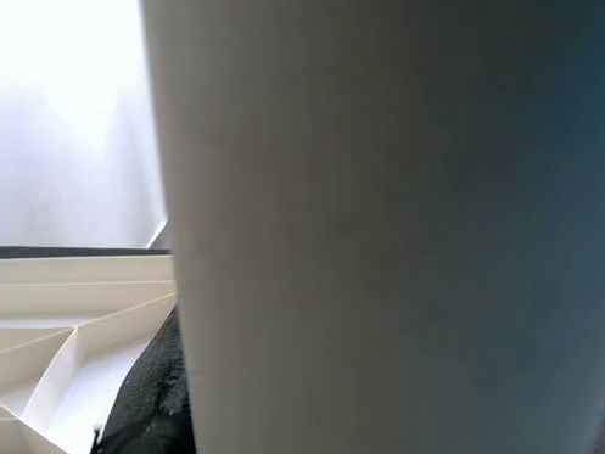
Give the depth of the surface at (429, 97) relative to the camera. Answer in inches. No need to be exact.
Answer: I'd say 2 inches.
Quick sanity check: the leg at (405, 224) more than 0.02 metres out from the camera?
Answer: Yes
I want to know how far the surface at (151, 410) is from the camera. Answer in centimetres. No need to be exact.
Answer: 7 centimetres or so.
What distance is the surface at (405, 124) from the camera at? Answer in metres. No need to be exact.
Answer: About 0.05 metres from the camera.
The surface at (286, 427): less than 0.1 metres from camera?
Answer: Yes
